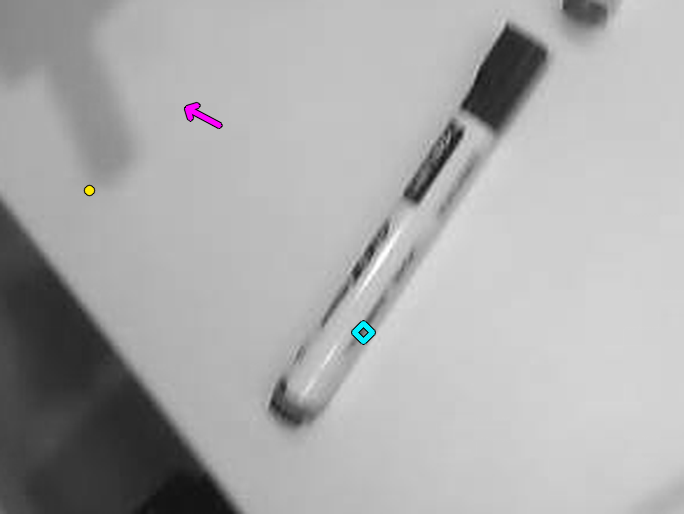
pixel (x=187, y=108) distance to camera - 386 millimetres
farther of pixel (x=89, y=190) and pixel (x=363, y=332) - pixel (x=89, y=190)
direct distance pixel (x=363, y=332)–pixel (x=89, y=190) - 121 millimetres
